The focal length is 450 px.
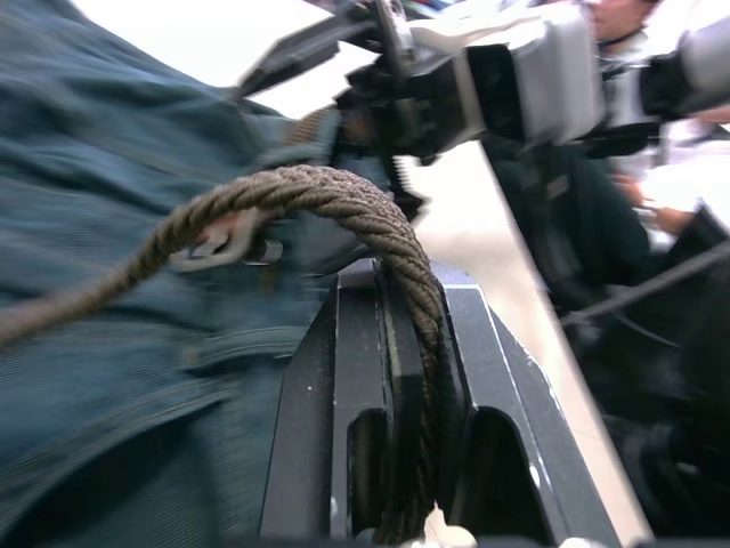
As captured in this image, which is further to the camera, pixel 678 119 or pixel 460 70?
pixel 678 119

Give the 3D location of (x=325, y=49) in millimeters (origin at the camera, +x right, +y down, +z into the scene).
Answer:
(-17, -97, 196)

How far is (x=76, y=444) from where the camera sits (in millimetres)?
147

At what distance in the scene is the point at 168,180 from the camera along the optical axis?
26.3cm

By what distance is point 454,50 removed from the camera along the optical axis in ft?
0.620

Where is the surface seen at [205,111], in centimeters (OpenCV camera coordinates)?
(-11.4, -11.5, 32.0)

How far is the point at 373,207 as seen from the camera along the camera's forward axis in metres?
0.070

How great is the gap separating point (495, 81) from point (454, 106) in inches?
0.79

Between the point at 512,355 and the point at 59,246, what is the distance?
0.701ft

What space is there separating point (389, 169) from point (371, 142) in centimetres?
1.6

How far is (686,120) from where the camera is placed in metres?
0.292

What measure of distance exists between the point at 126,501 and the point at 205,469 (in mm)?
26

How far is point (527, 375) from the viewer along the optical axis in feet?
0.203

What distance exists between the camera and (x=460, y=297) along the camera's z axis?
72mm

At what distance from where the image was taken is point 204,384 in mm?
180

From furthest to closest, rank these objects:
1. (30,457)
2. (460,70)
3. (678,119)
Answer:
(678,119), (460,70), (30,457)

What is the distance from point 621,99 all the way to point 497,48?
17.6 cm

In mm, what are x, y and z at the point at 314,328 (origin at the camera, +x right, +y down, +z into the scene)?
(-8, 9, 69)

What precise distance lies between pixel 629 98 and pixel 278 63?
24.3 centimetres

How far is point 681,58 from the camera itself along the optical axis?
0.280 meters

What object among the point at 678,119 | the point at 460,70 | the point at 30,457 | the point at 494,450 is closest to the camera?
the point at 494,450

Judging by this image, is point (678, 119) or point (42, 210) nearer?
point (42, 210)

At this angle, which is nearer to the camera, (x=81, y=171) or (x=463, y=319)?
(x=463, y=319)
